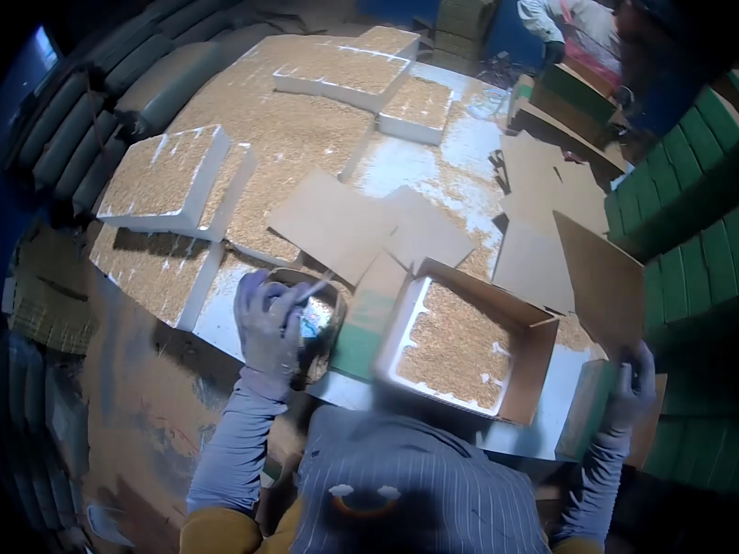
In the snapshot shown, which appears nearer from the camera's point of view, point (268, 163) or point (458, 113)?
point (268, 163)

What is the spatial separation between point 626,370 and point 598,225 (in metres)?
0.673

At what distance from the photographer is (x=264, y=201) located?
622 mm

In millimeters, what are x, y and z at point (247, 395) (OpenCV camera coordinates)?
(-155, 145, 308)

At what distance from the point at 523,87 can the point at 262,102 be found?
0.866 metres

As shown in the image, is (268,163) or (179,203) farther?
(268,163)

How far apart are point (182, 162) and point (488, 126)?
35.85 inches

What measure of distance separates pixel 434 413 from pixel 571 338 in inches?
16.73

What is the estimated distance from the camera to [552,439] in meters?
0.511

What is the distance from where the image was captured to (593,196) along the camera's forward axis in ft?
2.189

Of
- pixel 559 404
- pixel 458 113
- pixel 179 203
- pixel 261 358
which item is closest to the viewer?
pixel 261 358

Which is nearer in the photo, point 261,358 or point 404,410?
point 261,358

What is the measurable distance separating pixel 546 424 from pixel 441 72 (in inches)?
49.97

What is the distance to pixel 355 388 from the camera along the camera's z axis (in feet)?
1.836

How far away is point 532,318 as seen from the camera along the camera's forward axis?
0.487m

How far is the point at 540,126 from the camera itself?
2.274ft

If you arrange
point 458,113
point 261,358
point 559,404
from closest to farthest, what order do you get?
point 261,358
point 559,404
point 458,113

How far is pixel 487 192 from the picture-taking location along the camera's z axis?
2.348 ft

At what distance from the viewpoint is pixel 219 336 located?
0.601 metres

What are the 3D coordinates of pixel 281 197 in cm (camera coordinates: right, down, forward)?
(-20.5, -18.4, 62.0)

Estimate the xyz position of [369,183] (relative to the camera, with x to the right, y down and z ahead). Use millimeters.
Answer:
(-2, -244, 716)

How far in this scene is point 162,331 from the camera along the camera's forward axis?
1.321 m

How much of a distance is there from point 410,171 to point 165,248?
0.690 metres
